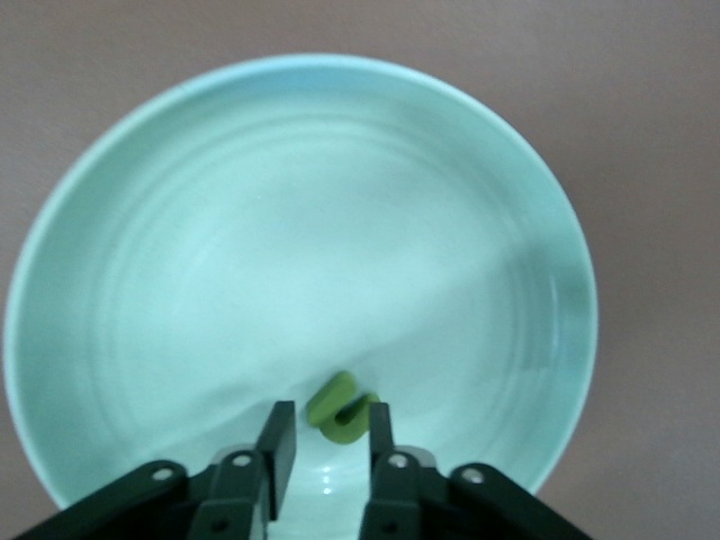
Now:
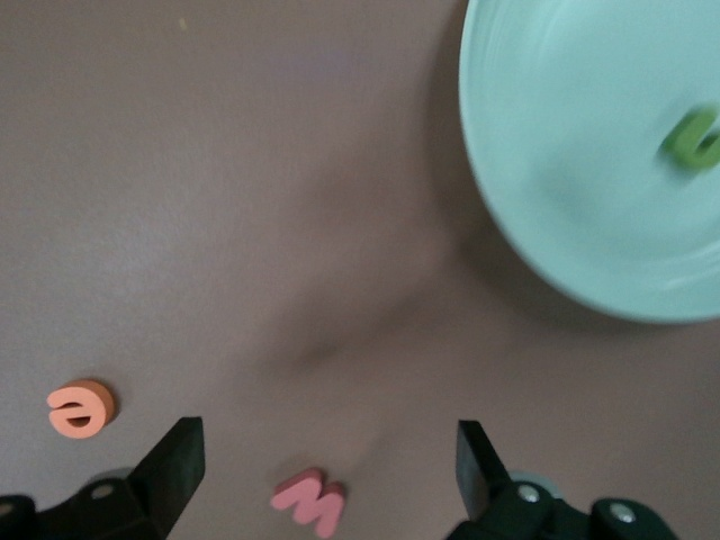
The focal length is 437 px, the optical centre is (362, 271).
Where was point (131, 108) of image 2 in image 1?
out of view
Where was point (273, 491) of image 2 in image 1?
out of view
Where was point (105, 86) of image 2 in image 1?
out of view
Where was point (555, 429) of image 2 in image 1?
out of view
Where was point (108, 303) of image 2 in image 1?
out of view
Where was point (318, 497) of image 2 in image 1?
out of view
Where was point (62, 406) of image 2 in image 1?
out of view
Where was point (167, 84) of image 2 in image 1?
out of view
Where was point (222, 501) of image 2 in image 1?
out of view
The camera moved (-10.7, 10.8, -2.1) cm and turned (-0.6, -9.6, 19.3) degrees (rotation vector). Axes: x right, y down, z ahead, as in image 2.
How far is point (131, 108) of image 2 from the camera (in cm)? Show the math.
Match in image 1: out of view, so can't triangulate
Depth by eye ~ 18.3 cm
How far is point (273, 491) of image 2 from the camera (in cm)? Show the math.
Match in image 1: out of view, so can't triangulate
Depth by eye ~ 21.7 cm
